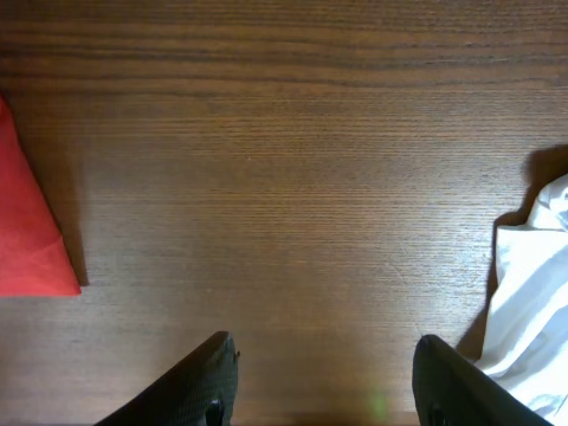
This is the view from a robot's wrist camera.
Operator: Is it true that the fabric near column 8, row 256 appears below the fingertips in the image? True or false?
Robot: False.
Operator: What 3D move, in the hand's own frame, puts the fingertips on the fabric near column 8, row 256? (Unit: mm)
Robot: It's 217 millimeters to the left, 64 millimeters down and 150 millimeters forward.
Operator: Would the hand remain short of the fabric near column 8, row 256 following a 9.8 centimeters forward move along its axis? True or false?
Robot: true
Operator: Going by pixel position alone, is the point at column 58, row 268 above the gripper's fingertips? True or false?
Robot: True.
